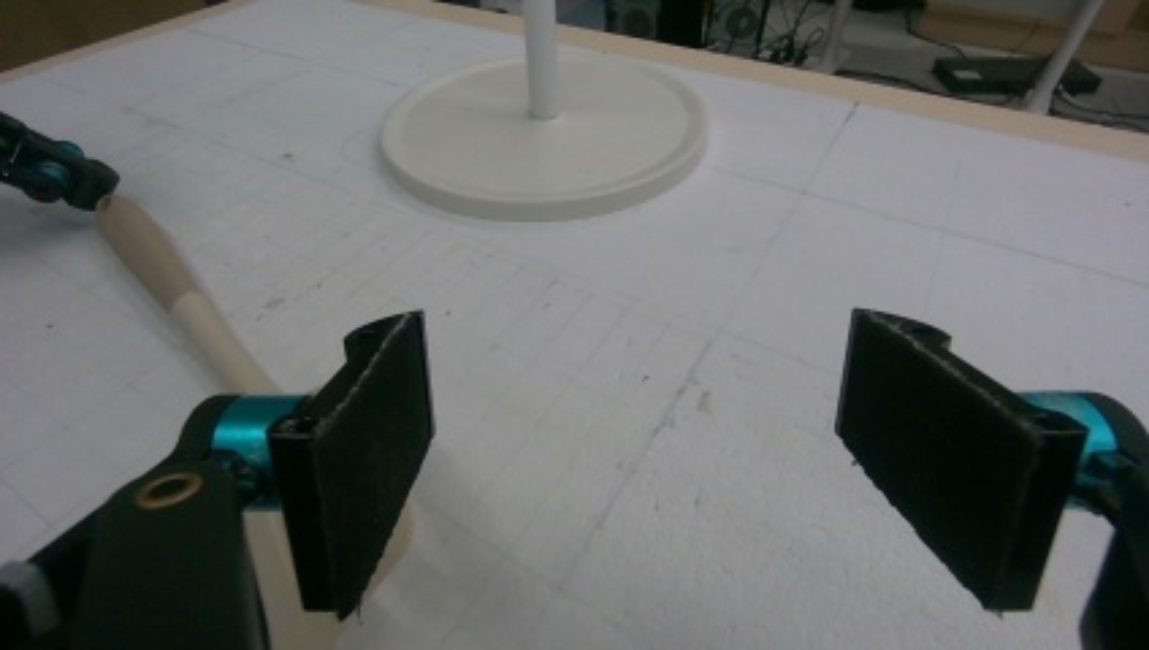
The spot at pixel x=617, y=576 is 0.0 cm above the table.
